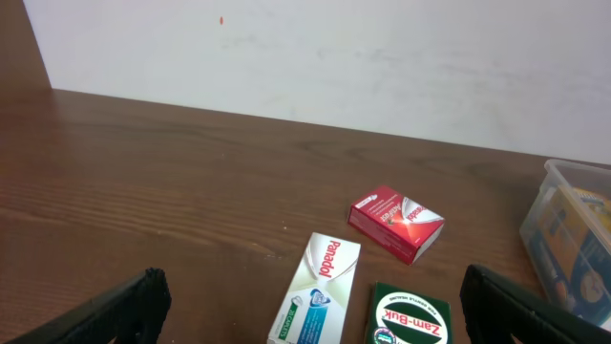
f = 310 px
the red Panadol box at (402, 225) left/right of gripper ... right
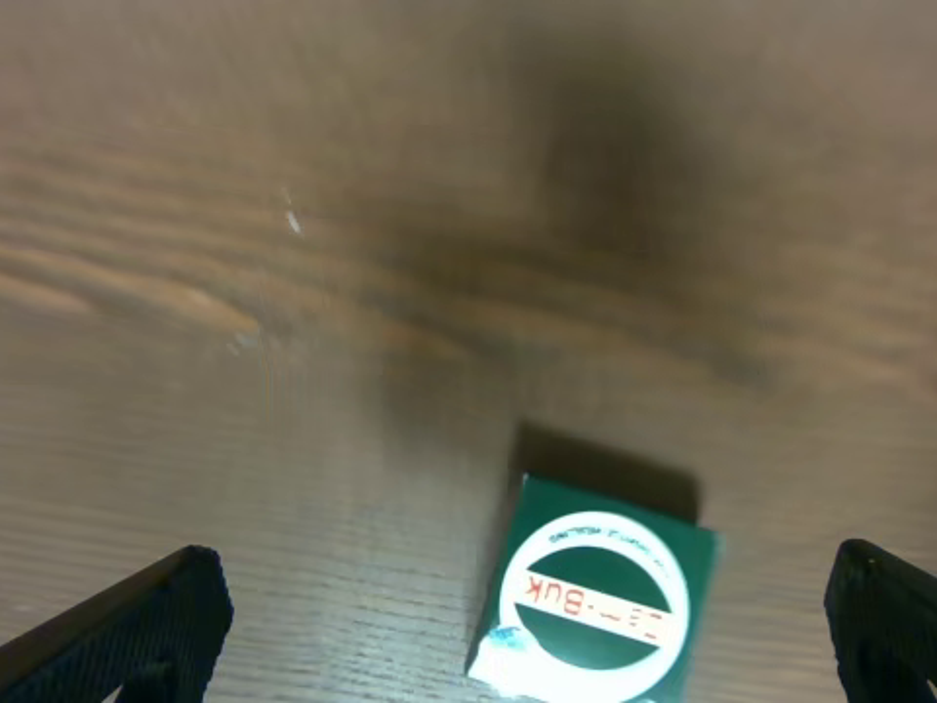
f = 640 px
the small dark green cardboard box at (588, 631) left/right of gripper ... right
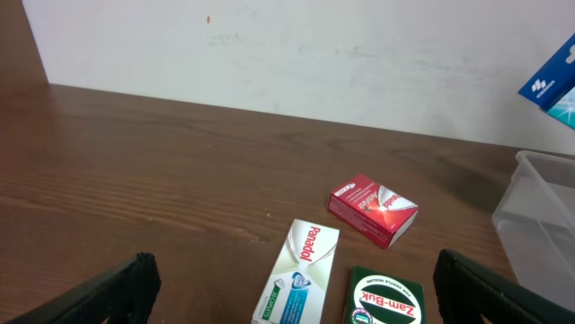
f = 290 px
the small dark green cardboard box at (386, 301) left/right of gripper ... right
